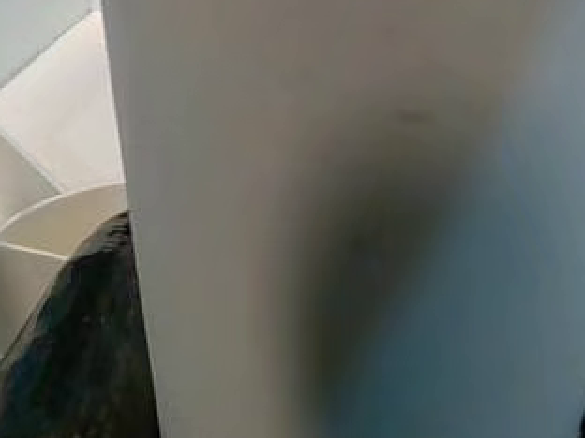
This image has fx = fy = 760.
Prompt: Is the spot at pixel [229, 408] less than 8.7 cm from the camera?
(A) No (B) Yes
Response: B

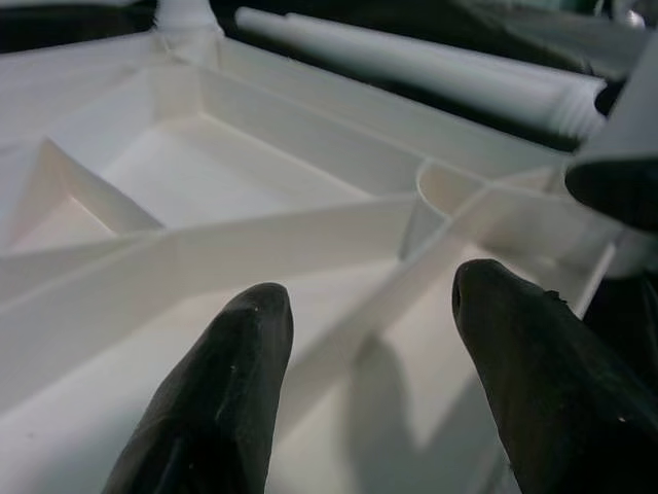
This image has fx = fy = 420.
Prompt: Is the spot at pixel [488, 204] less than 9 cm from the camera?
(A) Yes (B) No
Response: B

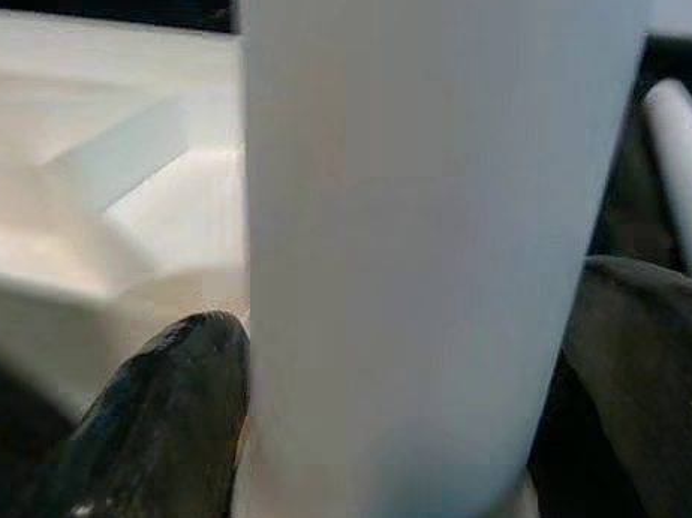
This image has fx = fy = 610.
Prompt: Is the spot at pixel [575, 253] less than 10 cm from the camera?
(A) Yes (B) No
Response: A

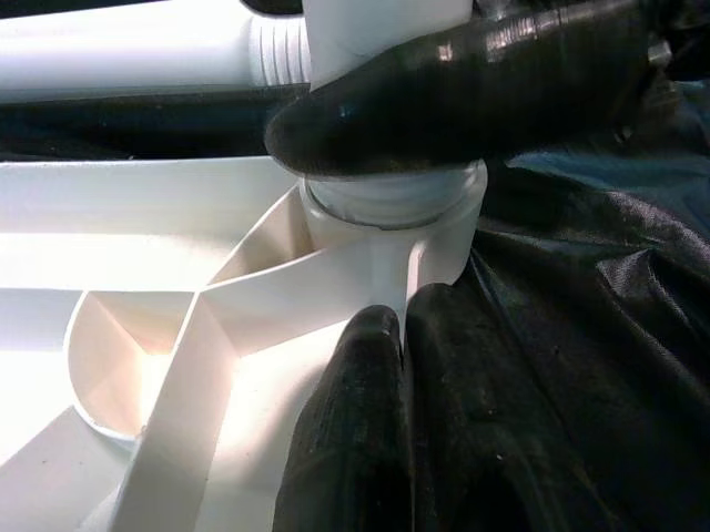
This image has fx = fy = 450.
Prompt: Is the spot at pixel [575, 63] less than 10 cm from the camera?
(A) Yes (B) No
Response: A

